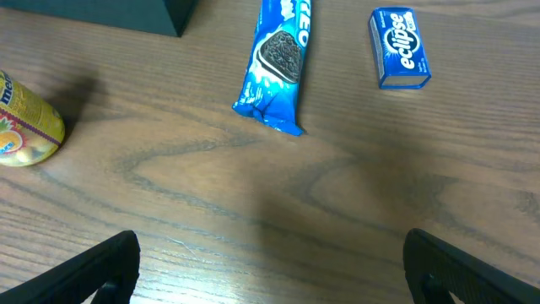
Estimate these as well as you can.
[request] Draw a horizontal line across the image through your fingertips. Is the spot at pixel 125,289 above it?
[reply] no
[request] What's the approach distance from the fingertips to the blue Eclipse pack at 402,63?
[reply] 17 centimeters
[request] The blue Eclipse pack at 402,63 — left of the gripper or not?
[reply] no
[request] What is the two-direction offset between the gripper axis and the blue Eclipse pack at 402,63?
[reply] 11 centimeters to the right / 4 centimeters up
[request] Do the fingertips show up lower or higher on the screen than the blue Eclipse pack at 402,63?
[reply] lower
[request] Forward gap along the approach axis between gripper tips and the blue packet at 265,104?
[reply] 12 centimeters
